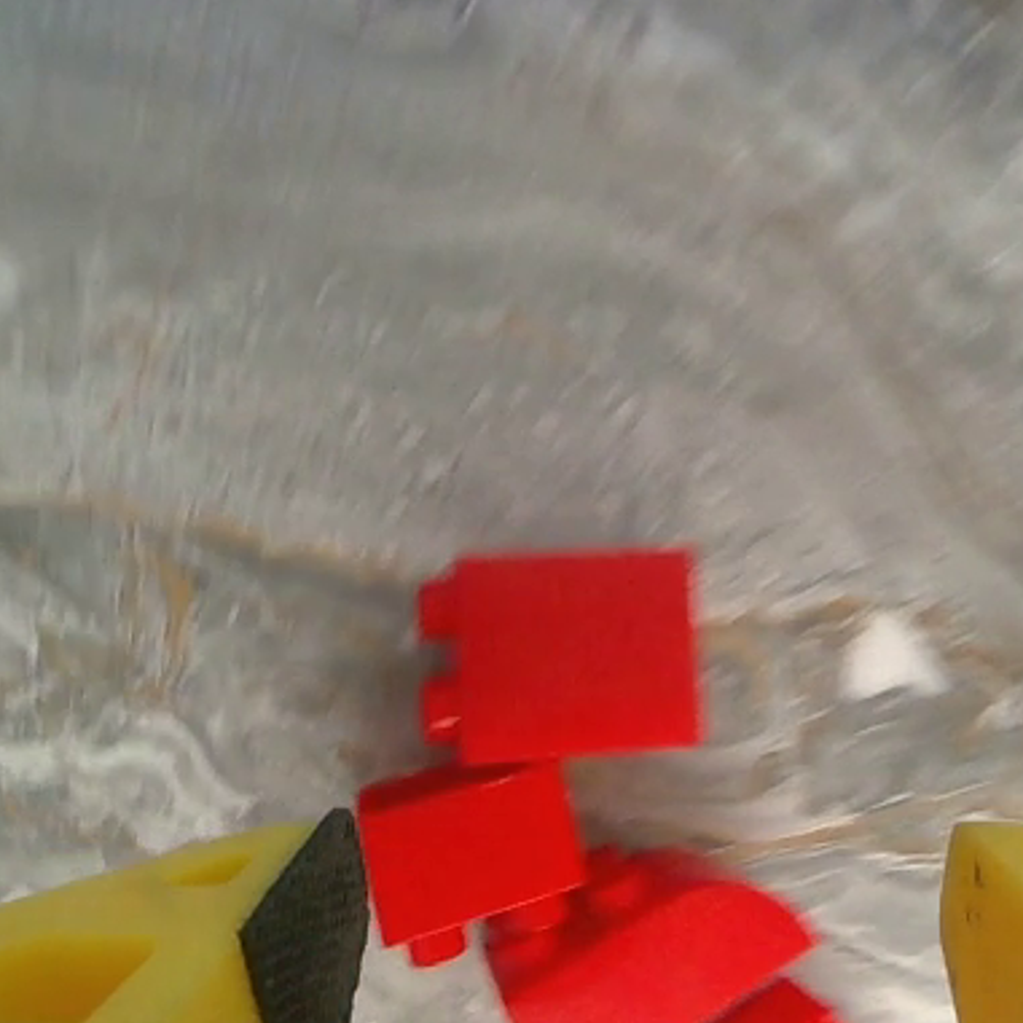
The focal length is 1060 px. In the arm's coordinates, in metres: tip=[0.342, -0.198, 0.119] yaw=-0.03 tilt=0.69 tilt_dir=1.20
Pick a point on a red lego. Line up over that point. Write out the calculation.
Red lego: pixel (573, 645)
Where the gripper would land: (524, 806)
Gap right in the picture ≈ 0.007 m
Gap up in the picture ≈ 0.024 m
Picture right, in the arm's axes = (cos(yaw), sin(yaw)) = (cos(-0.03), sin(-0.03)) = (1.000, -0.030)
Picture up, in the arm's axes = (-sin(yaw), cos(yaw)) = (0.030, 1.000)
Move = gap right × picture right + gap up × picture up = 0.007 × (1.000, -0.030) + 0.024 × (0.030, 1.000) = (0.008, 0.024) m
Goal = tip + move = (0.342, -0.198) + (0.008, 0.024) = (0.350, -0.174) m
Length of the move = √(0.008² + 0.024²) = 0.025 m
Lined up to begin with (within 0.02 m)? 0.025 ≥ 0.02, so no
